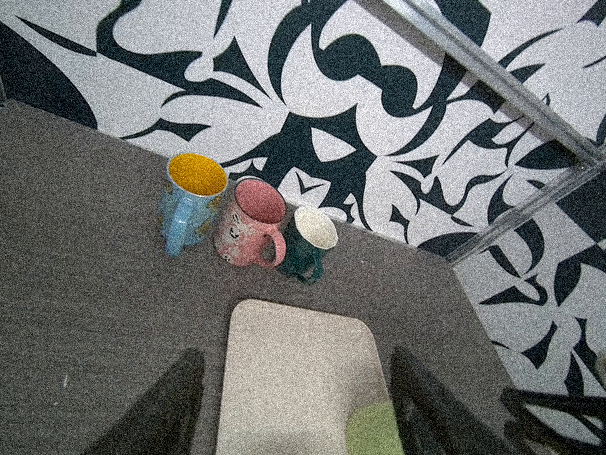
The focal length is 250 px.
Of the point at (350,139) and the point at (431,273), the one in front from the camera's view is the point at (350,139).
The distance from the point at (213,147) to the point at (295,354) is 413 millimetres.
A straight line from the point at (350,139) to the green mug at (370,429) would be 479 millimetres long.
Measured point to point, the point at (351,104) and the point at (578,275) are 662 millimetres apart.
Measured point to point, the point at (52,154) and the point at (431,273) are 879 millimetres apart.
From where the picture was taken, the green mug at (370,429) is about 338 millimetres away.
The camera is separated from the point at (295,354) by 396 millimetres.
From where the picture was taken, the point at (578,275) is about 632 millimetres away.
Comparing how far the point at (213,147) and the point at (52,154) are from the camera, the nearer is the point at (52,154).
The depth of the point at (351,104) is 507 millimetres.
